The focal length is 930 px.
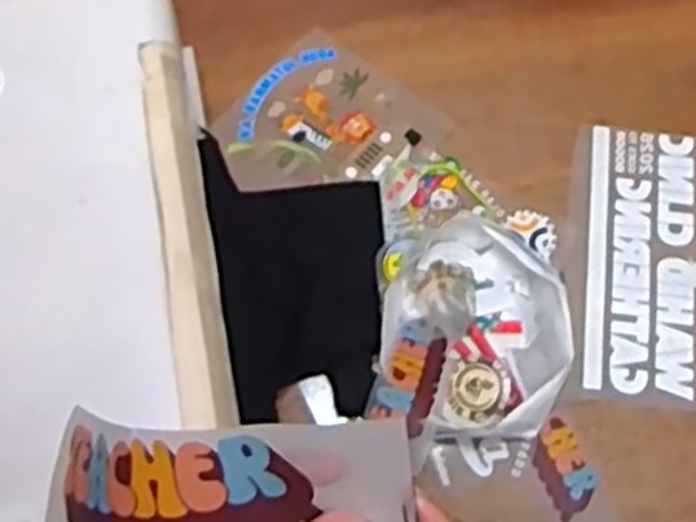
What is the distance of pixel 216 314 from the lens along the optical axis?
0.719 meters

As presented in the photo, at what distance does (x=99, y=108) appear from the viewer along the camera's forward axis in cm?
75.0

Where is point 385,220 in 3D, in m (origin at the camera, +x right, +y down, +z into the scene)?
(0.036, -0.040, 0.896)

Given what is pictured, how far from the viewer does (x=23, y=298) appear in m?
0.708

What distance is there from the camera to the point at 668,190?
91.4 cm

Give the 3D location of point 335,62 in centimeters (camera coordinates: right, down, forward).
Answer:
(-1.3, -20.8, 97.3)

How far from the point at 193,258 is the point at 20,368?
0.491 feet

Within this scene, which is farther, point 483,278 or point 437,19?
point 437,19

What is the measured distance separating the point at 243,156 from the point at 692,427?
49.6 cm

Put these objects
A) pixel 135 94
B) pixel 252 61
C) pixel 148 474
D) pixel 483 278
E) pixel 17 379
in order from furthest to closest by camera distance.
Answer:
1. pixel 252 61
2. pixel 483 278
3. pixel 135 94
4. pixel 17 379
5. pixel 148 474

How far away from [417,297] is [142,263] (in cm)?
26.9

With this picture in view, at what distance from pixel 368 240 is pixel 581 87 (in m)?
0.276

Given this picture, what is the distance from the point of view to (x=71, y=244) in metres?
0.718

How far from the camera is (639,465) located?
82.8 centimetres

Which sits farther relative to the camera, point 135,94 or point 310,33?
point 310,33

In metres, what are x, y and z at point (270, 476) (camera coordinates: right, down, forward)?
(-0.030, 0.083, 0.358)

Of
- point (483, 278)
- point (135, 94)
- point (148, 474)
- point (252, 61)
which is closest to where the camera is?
point (148, 474)

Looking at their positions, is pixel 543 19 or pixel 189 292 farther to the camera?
pixel 543 19

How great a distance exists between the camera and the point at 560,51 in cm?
96.2

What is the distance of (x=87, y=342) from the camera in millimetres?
692

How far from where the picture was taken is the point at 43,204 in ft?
2.391

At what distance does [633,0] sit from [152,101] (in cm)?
53.4

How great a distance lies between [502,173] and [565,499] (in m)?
0.318
